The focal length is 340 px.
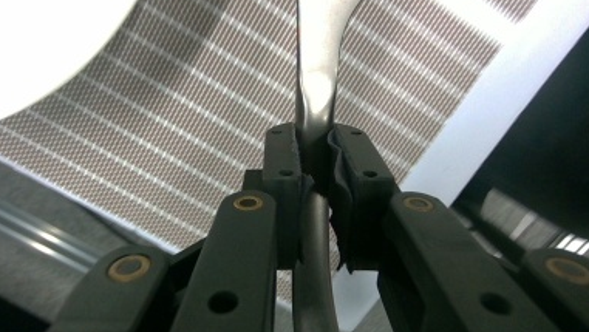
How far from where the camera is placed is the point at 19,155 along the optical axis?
0.144 m

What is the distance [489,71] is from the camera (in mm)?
147

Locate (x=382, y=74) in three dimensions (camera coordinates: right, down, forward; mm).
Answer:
(38, -39, 145)

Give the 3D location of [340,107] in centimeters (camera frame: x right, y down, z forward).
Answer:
(2.0, -2.6, 14.7)

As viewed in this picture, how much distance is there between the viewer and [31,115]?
140mm

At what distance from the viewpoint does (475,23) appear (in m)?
0.141

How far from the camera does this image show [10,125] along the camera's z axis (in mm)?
141

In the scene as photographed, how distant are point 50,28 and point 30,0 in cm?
1.3

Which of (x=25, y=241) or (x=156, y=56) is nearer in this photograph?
(x=156, y=56)

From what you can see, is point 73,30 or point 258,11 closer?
point 73,30

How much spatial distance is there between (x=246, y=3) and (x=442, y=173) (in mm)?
115

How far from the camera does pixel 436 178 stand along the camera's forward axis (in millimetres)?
159

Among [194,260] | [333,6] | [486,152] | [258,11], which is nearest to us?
[194,260]

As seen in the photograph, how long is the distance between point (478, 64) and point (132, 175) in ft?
0.527

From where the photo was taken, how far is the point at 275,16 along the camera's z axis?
136 mm

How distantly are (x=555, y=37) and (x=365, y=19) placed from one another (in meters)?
0.083

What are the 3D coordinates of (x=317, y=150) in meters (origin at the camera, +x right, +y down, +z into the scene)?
(0.007, -0.005, 0.101)

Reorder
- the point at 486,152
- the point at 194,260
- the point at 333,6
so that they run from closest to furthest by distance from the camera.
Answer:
1. the point at 194,260
2. the point at 333,6
3. the point at 486,152

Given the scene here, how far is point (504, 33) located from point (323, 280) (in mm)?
130

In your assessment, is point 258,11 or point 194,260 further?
point 258,11

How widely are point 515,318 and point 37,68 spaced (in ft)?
0.471

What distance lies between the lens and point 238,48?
0.454 feet

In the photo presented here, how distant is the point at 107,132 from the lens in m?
0.143
